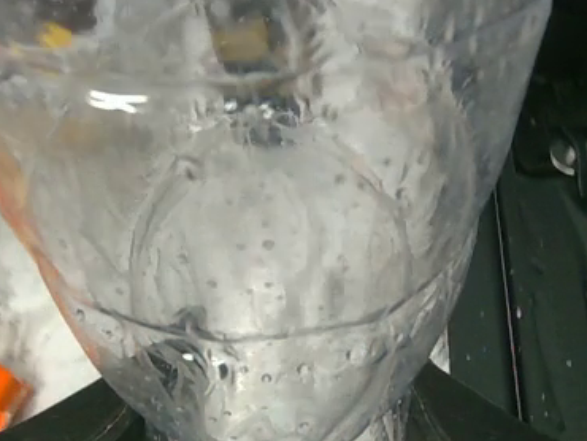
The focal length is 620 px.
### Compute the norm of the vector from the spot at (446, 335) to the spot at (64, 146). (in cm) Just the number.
30.2

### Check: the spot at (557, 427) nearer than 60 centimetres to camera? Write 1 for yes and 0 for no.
1

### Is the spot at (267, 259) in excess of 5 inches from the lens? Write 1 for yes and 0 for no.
0

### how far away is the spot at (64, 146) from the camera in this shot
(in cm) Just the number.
6.2

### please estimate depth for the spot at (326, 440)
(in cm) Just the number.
7.9

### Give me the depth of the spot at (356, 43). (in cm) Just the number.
5.8

